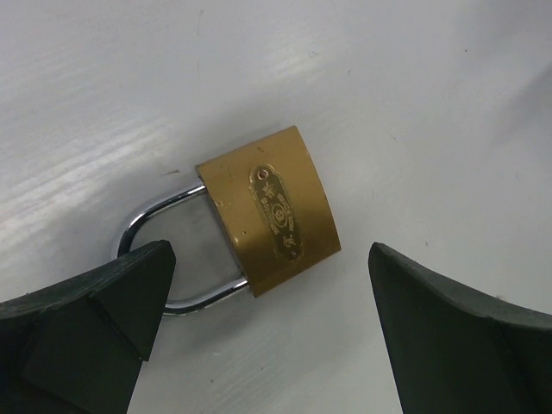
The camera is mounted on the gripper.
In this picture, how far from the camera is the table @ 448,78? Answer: 208 millimetres
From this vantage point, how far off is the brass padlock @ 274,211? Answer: 152 millimetres
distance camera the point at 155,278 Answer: 134 millimetres
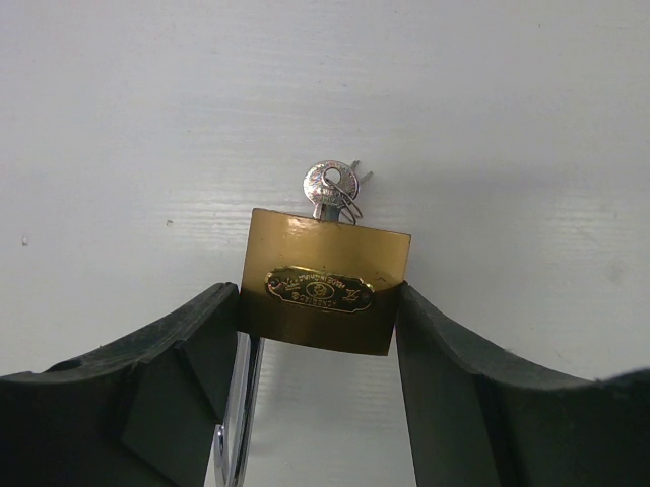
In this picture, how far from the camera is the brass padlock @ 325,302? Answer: 135 millimetres
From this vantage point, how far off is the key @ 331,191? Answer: 140 millimetres
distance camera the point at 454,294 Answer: 197 millimetres
